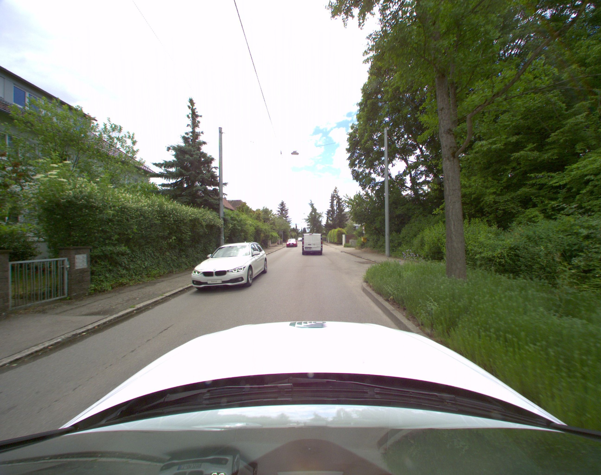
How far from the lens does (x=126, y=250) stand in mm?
7184

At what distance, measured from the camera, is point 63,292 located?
5.78 metres

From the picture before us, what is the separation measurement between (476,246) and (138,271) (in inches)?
490

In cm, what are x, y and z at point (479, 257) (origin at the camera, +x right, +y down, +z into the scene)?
(593, 70, 762)

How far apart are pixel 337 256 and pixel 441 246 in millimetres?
9040

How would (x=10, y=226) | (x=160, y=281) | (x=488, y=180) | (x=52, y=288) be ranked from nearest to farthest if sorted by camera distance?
(x=10, y=226)
(x=52, y=288)
(x=160, y=281)
(x=488, y=180)

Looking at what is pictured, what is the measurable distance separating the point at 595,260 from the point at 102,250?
41.6 feet

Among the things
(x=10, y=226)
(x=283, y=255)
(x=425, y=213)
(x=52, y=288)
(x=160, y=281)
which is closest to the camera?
(x=10, y=226)

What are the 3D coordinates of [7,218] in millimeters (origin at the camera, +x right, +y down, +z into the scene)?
(-6137, -360, 4639)

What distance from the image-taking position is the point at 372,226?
21.1 m

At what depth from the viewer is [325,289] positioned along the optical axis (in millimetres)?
6543

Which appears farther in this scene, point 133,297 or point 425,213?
point 425,213

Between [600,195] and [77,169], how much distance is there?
15.5m

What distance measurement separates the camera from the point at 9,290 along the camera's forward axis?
181 inches

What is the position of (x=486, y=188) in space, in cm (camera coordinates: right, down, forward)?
(901, -234, 1115)

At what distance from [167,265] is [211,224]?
143 inches

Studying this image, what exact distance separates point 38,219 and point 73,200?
3.65ft

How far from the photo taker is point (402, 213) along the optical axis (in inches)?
683

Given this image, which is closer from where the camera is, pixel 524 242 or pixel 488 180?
pixel 524 242

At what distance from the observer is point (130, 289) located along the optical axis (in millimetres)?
7047

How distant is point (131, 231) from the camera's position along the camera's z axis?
25.0 feet

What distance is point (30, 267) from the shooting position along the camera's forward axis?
5.08 meters

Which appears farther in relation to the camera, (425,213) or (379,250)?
(379,250)
